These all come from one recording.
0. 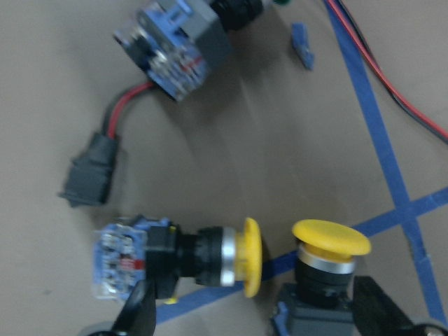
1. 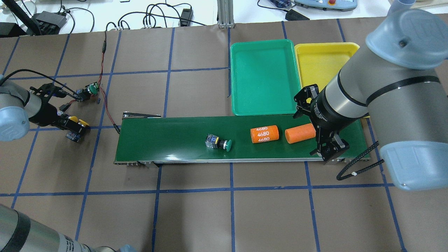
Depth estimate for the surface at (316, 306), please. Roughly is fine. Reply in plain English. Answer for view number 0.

The surface at (316, 306) appears at a camera distance of 0.16 metres.

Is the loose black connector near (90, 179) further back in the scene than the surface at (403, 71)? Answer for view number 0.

no

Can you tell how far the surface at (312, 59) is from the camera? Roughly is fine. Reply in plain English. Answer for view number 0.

In camera coordinates, the surface at (312, 59) has a depth of 0.18 metres.

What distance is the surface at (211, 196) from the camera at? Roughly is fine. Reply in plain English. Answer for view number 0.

The distance between the lens and the surface at (211, 196) is 0.18 metres.

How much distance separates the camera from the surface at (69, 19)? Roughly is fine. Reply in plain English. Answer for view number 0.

The surface at (69, 19) is at a depth of 0.17 metres.

